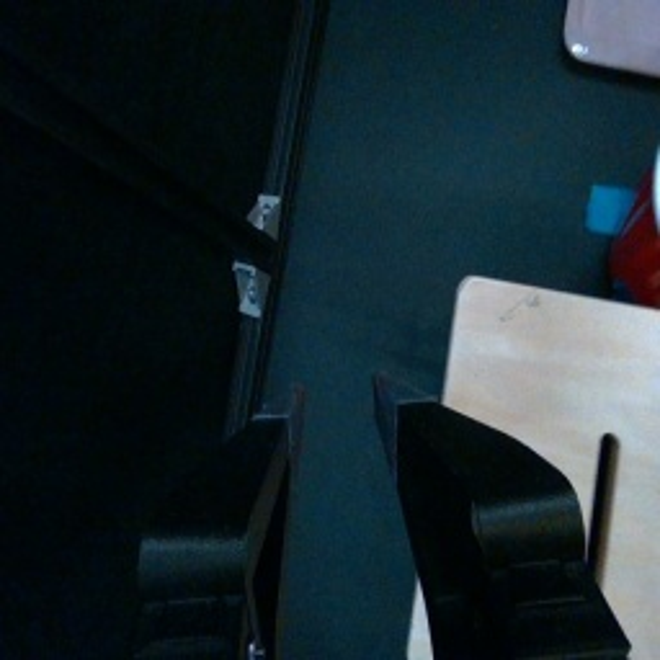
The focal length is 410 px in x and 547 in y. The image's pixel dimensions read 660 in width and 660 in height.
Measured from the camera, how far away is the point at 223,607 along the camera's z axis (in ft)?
0.227

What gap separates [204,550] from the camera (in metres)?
0.070
